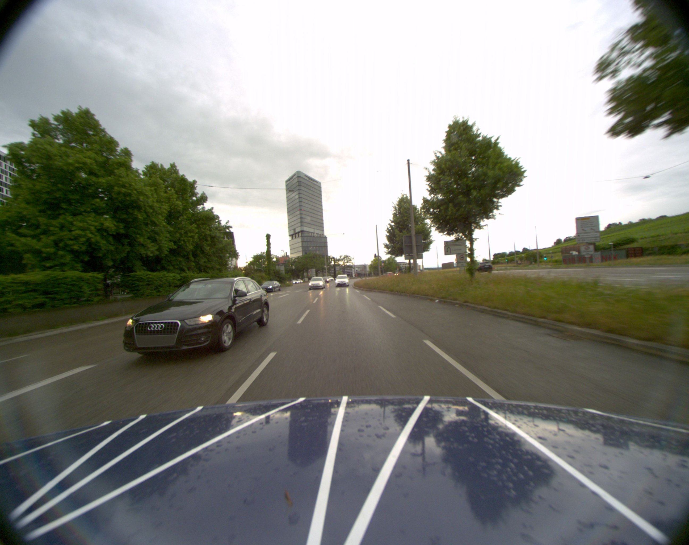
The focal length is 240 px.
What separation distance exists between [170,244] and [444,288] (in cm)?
2041

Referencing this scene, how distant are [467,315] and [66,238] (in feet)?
64.2

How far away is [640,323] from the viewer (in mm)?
5150

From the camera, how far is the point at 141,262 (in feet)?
69.1

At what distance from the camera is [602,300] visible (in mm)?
7059

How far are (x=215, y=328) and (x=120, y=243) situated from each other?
60.4ft

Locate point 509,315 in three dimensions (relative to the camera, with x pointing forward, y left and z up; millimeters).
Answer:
(7740, -5247, -1280)

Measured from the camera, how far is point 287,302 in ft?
52.3

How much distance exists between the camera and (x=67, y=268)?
40.9ft

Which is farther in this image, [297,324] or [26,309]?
[26,309]

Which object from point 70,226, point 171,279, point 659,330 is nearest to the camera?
point 659,330

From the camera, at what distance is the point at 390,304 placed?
13.0 metres

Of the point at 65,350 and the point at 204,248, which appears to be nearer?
the point at 65,350

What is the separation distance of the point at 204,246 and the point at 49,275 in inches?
581

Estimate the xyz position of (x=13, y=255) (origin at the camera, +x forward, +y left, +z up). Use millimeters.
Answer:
(13153, 18063, 1053)

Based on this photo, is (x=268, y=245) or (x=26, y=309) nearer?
(x=26, y=309)

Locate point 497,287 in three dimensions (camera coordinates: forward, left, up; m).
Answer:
(10.90, -6.83, -0.56)

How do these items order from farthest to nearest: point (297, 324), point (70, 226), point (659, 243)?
point (659, 243) → point (70, 226) → point (297, 324)

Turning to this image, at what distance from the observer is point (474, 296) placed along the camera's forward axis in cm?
1025

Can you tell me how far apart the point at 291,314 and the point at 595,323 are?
9.58m

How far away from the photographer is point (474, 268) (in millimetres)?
14157

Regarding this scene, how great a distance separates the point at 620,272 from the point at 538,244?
6223 cm

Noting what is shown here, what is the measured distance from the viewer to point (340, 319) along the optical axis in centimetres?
912
